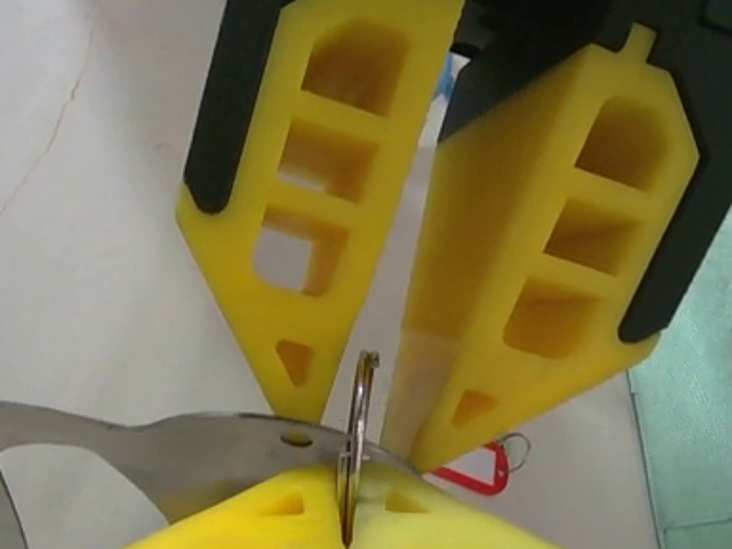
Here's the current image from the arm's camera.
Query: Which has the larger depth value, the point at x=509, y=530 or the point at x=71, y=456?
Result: point at x=71, y=456
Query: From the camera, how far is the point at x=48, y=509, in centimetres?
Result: 20.1
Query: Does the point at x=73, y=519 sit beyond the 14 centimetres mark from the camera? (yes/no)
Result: Yes.
